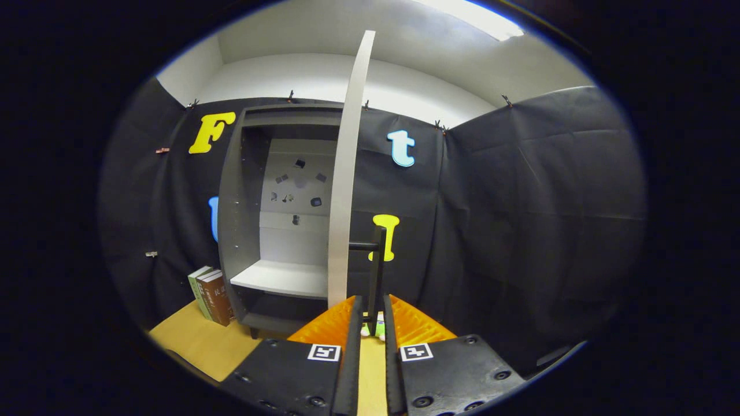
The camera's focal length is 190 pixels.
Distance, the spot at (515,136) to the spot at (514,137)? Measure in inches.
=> Around 0.4 in
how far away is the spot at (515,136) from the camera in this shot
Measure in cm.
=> Around 59.1 cm
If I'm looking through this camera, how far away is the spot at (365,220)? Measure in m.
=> Around 0.907 m
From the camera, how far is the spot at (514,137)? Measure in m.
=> Around 0.598 m
